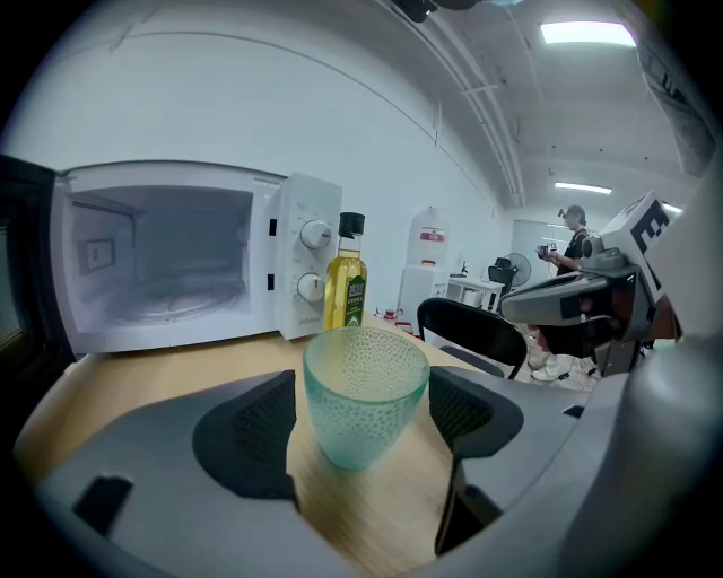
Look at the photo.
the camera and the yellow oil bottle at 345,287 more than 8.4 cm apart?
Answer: Yes
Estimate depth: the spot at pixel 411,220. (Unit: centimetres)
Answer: 135.7 cm
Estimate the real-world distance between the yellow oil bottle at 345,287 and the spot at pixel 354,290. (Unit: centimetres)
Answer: 1.4 cm
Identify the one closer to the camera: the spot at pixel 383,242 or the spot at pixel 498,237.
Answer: The spot at pixel 383,242
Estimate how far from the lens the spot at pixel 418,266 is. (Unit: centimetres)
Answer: 132.9 cm
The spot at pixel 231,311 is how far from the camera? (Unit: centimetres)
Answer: 20.2 cm
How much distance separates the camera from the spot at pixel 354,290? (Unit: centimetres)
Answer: 21.4 cm
